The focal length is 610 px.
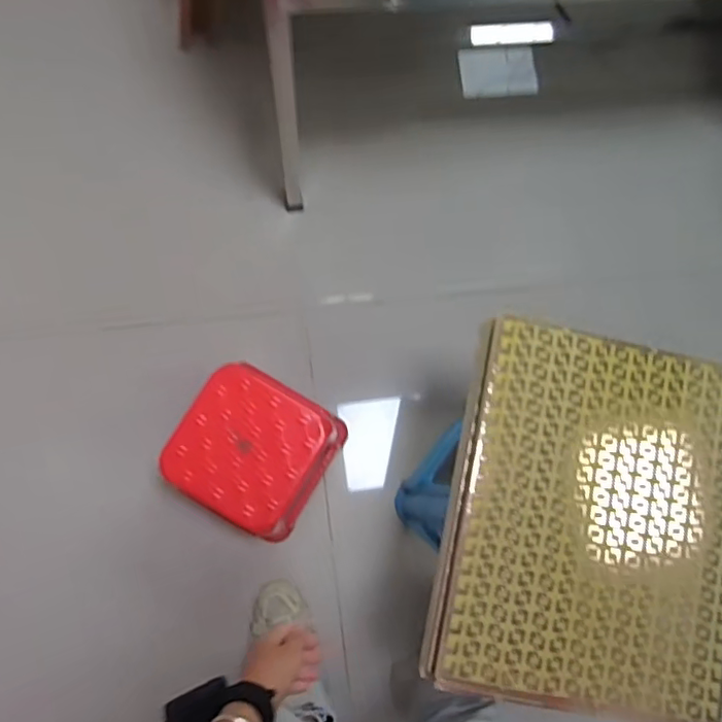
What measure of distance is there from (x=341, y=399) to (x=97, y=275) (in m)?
0.768

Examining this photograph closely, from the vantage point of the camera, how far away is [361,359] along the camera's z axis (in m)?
1.801

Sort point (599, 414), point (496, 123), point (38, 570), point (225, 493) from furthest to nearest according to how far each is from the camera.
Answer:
point (496, 123), point (38, 570), point (225, 493), point (599, 414)

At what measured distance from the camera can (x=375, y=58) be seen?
1.633 metres

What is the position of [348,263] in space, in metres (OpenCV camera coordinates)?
(-0.033, -0.281, 1.783)

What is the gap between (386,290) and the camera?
5.791 ft

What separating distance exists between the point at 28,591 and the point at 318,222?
1.205 metres

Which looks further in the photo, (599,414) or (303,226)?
(303,226)

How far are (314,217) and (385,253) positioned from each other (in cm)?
22.4

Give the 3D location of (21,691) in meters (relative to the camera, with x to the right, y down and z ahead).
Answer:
(-0.794, 0.775, 1.410)

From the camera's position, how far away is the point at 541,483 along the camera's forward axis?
809 millimetres

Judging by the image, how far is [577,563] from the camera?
2.613 ft

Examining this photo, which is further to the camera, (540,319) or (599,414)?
(540,319)

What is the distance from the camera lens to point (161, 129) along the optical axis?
187.0 cm

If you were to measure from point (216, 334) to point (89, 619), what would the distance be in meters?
0.815

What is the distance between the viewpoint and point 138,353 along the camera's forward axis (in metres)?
1.736

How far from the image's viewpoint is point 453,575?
79.4 centimetres

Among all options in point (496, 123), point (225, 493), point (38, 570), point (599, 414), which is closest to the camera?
point (599, 414)

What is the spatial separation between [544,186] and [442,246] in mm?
310

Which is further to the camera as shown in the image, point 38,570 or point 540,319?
point 540,319

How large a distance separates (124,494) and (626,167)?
153.2 cm

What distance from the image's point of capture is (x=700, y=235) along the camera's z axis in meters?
1.433

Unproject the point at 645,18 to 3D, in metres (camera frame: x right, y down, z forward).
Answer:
(0.718, -0.862, 1.555)
